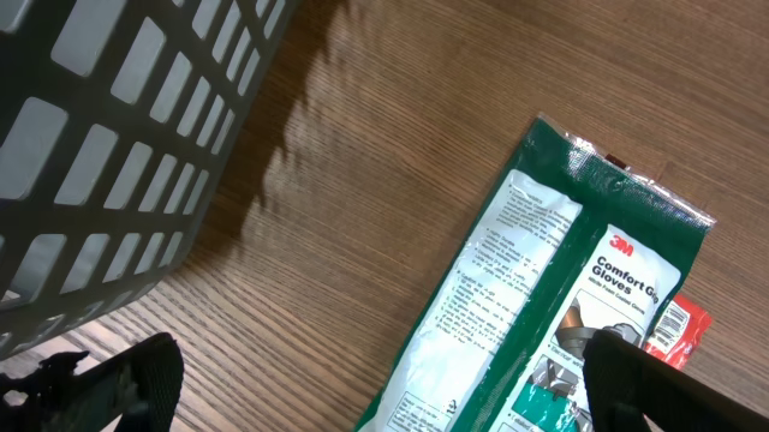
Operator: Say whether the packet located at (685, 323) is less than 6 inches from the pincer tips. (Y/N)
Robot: N
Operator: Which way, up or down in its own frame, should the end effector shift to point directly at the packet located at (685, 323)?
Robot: down
